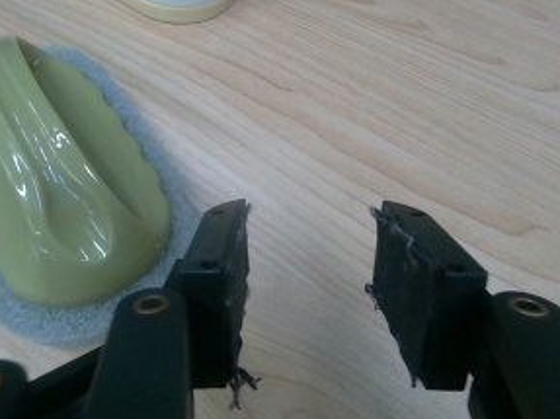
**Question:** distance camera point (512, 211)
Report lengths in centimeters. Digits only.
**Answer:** 19.8

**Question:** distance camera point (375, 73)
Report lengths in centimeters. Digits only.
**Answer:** 23.2

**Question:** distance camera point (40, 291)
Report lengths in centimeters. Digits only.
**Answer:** 13.0

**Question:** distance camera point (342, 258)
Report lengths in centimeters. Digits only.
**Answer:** 17.7

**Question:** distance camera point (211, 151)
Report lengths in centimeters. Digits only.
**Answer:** 19.6

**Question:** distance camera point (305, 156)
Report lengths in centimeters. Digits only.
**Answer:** 20.0

